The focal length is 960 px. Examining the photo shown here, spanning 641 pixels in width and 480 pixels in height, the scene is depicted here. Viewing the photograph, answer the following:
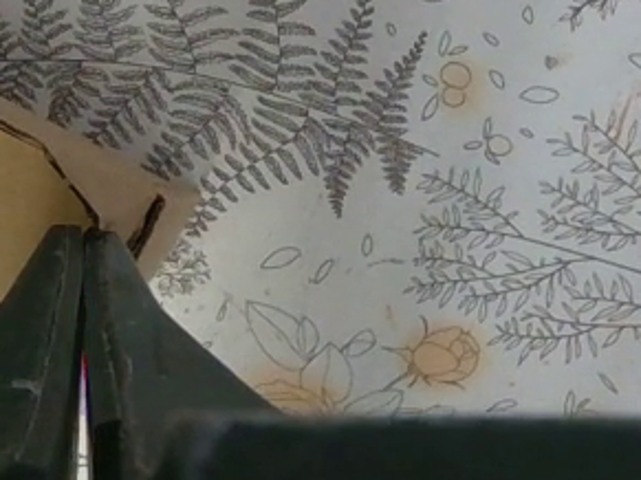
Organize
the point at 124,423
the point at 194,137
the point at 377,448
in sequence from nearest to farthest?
the point at 377,448
the point at 124,423
the point at 194,137

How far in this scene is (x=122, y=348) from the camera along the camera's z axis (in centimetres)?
9.5

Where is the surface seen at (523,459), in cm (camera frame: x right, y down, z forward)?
(0.7, 0.7, 3.6)

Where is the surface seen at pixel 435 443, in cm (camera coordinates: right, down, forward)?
(0.4, 0.7, 3.6)

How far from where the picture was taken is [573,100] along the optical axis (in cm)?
30.3

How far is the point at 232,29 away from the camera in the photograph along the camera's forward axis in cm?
29.4

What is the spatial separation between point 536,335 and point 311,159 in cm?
8.3

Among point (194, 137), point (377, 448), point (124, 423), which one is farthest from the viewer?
point (194, 137)

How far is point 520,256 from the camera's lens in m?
0.305

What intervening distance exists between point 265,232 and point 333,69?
0.177ft

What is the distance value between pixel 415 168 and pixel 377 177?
11 millimetres

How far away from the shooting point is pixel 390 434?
36 mm

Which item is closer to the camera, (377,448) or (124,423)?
(377,448)

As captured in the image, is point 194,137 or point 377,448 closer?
point 377,448

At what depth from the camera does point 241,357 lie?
301 millimetres

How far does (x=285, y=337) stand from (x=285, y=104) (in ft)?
0.234

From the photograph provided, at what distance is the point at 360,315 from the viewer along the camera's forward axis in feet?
0.995

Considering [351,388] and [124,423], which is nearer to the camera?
[124,423]

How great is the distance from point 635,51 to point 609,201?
0.045 metres

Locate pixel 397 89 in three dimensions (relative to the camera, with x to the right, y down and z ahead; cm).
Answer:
(2.2, -4.6, 29.9)

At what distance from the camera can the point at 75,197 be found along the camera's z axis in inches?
6.09

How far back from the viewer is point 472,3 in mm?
299

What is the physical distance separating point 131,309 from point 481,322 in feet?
0.690
